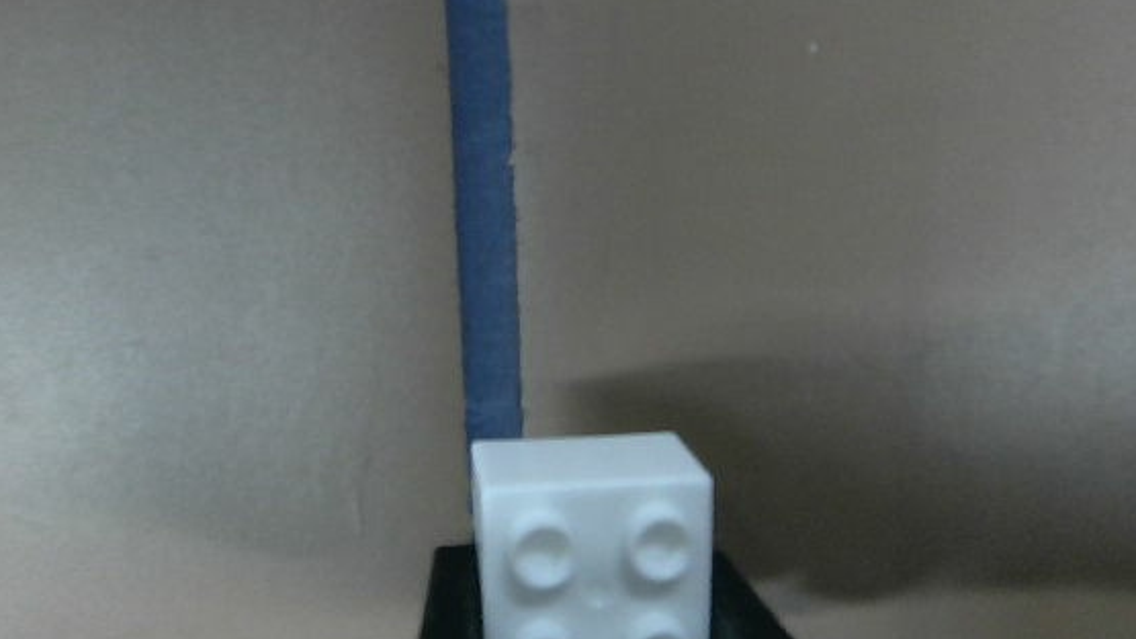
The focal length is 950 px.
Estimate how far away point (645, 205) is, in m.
0.158
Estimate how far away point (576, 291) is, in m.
0.162
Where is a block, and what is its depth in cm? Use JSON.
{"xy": [590, 523], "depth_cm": 13.4}
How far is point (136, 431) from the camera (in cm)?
17.5
